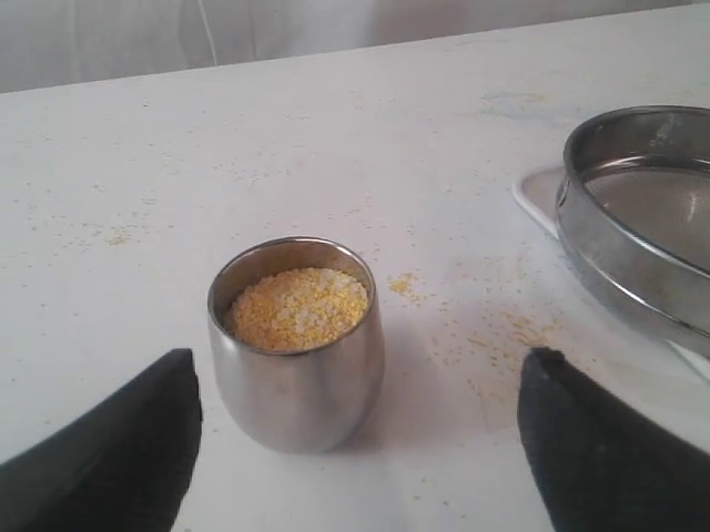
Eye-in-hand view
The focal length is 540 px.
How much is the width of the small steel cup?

66 mm

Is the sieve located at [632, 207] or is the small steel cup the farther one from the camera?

the sieve

